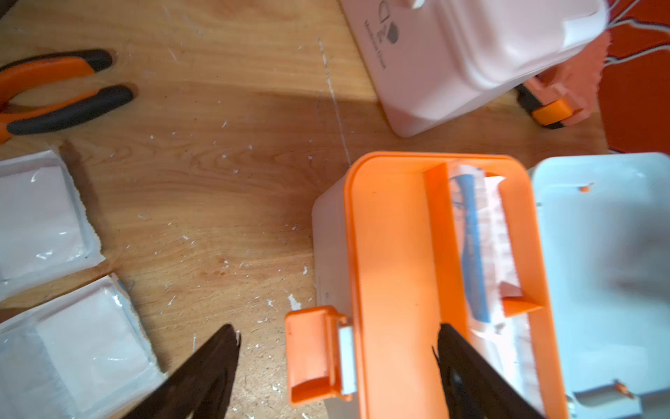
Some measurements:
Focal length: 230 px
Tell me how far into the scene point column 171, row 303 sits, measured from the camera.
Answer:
The camera is 20.9 cm from point column 171, row 303.
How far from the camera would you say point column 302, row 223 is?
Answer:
Point column 302, row 223 sits about 25.4 cm away.
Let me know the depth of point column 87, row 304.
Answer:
Roughly 18.7 cm from the viewpoint.
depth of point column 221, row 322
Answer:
Estimated at 21.9 cm.
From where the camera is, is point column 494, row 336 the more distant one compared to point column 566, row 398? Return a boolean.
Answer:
False
